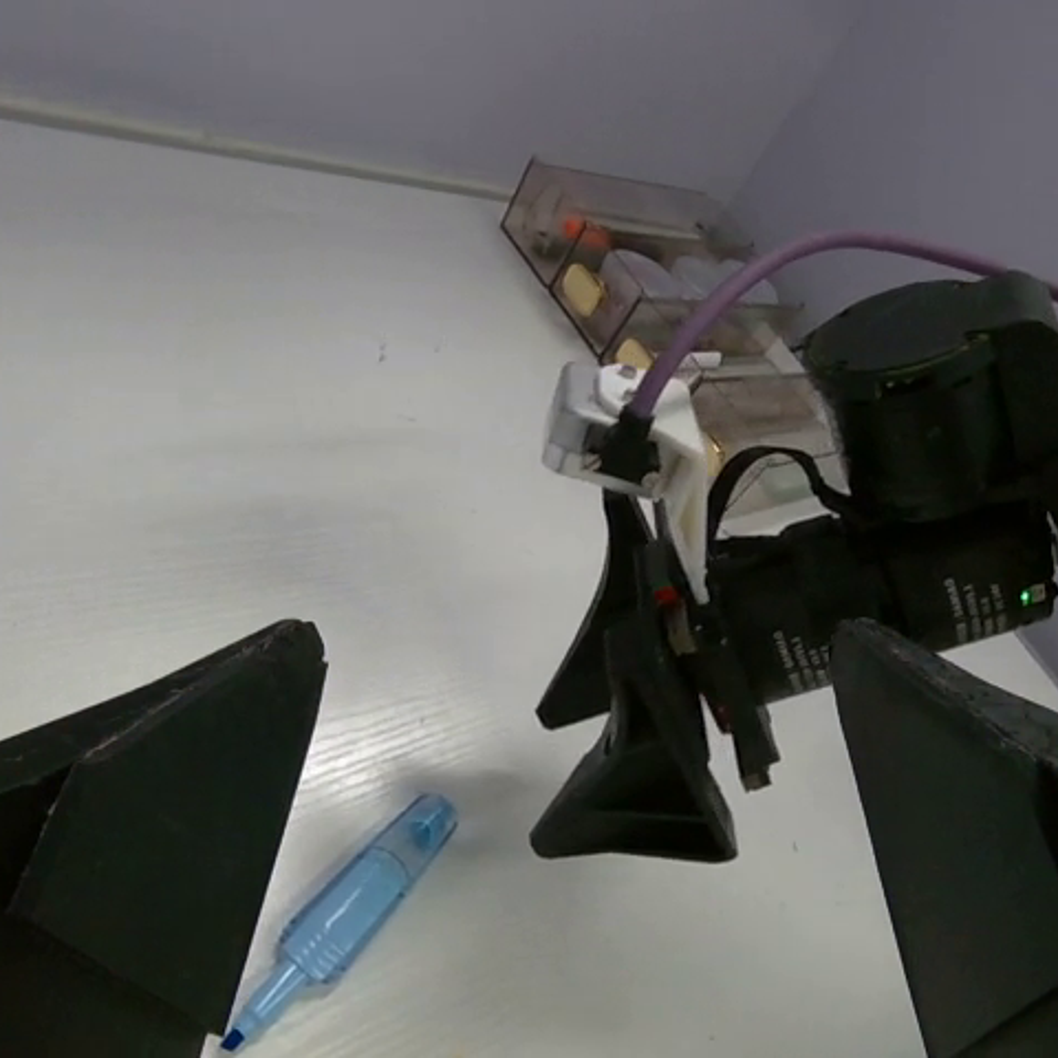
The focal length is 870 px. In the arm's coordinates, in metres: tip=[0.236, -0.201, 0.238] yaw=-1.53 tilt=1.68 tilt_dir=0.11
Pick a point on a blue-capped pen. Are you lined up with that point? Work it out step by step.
Blue-capped pen: at (325, 937)
Spot straight below the gripper: (269, 1014)
Offset right in the image ≈ 0.012 m
Offset up in the image ≈ 0.026 m
Image right, in the arm's axes = (cos(yaw), sin(yaw)) = (cos(-1.53), sin(-1.53)) = (0.041, -0.999)
Image up, in the arm's axes = (-sin(yaw), cos(yaw)) = (0.999, 0.041)
Move = offset right * image right + offset up * image up = 0.012 * (0.041, -0.999) + 0.026 * (0.999, 0.041) = (0.026, -0.011) m
Goal = tip + move = (0.236, -0.201) + (0.026, -0.011) = (0.262, -0.212) m
Distance to move = sqrt(0.026^2 + (-0.011)^2) = 0.028 m
Lined up (within 0.02 m)? 0.028 >= 0.02, so no
